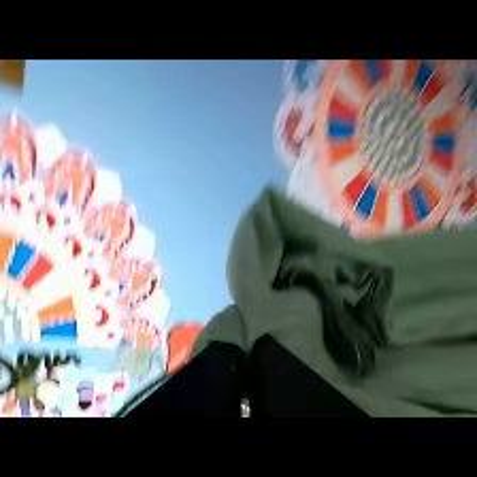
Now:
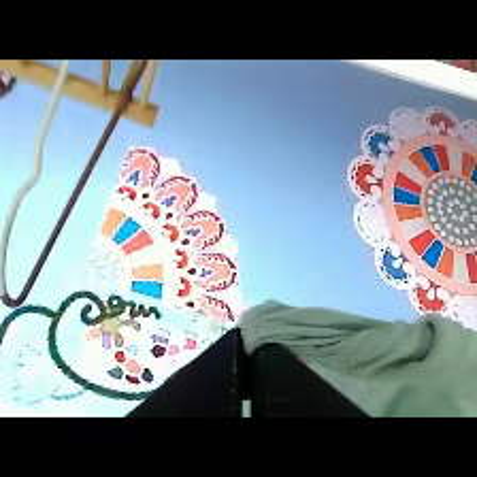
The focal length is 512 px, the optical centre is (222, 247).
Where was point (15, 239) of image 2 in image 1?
out of view
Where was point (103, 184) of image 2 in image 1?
out of view
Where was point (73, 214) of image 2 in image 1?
out of view
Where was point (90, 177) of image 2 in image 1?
out of view
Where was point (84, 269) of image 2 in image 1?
out of view
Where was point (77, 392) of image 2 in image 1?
out of view
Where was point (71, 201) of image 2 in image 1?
out of view
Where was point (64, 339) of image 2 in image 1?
out of view
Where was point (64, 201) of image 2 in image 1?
out of view
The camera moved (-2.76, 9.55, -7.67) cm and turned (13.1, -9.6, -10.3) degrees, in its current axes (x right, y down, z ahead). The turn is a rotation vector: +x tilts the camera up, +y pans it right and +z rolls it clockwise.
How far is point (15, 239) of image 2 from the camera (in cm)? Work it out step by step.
Match in image 1: out of view, so can't triangulate
Depth by eye ~ 48.6 cm
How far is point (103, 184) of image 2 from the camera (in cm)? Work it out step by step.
Match in image 1: out of view, so can't triangulate
Depth by eye ~ 53.0 cm
